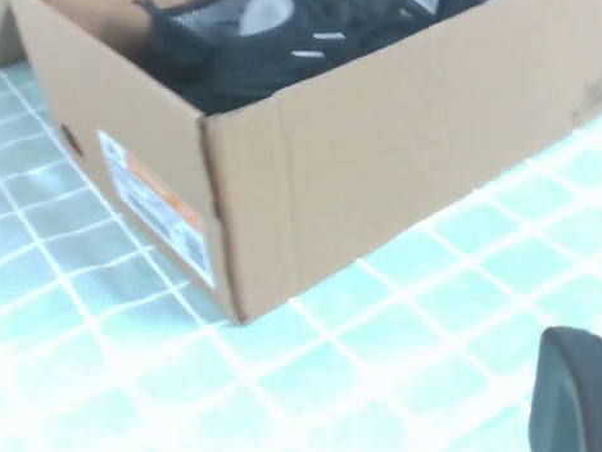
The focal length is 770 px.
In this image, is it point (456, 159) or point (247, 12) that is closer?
point (456, 159)

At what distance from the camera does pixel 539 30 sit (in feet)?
1.399

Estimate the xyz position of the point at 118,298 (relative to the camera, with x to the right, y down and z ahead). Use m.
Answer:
(-0.098, 0.039, 0.416)

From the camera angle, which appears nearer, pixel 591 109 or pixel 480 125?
pixel 480 125

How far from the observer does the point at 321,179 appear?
1.213ft

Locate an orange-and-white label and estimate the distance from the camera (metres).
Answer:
(158,206), 0.400 metres

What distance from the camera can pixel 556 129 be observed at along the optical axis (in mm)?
500

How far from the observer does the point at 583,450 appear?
2.77 inches

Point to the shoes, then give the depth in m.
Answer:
[280,26], 0.472 m

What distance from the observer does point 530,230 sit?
440mm

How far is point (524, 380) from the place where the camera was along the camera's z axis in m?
0.358

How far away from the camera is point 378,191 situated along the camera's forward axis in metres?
0.405

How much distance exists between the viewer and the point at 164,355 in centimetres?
38.3

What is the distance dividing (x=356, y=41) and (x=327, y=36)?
2.2 cm

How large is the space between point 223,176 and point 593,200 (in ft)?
0.793

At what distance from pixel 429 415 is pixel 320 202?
0.112 m

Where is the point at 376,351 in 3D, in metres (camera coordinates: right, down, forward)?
(0.037, 0.061, 0.377)

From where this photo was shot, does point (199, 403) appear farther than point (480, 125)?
No

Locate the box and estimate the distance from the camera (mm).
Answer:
[408,148], 403 mm

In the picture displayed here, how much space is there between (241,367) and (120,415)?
0.060 m
